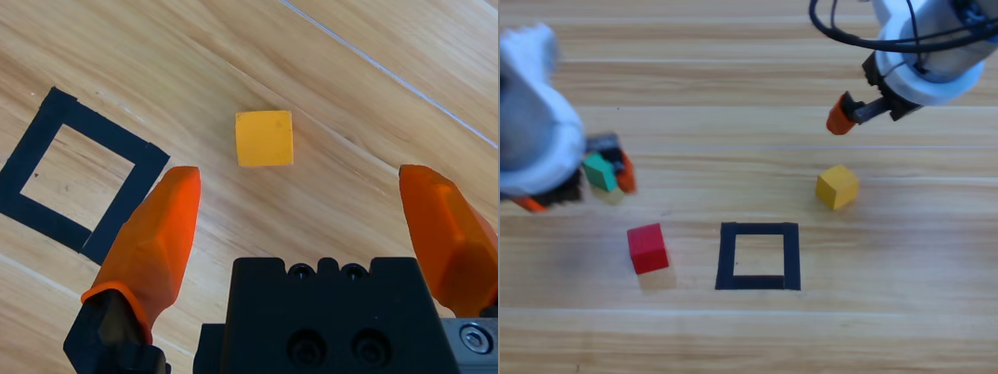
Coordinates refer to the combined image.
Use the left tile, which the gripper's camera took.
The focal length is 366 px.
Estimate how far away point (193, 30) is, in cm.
28.7
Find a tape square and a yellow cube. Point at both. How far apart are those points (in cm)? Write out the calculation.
Tape square: pixel (111, 125), depth ≈ 28.2 cm
Yellow cube: pixel (265, 138), depth ≈ 25.9 cm
Offset in the image plane ≈ 12.2 cm
Depth offset = 28.2 − 25.9 = 2.3 cm
Distance = √(offset in the image plane² + depth offset²) = √(12.2² + 2.3²) = 12.4 cm
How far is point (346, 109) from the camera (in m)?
0.304
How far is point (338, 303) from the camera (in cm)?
7.2
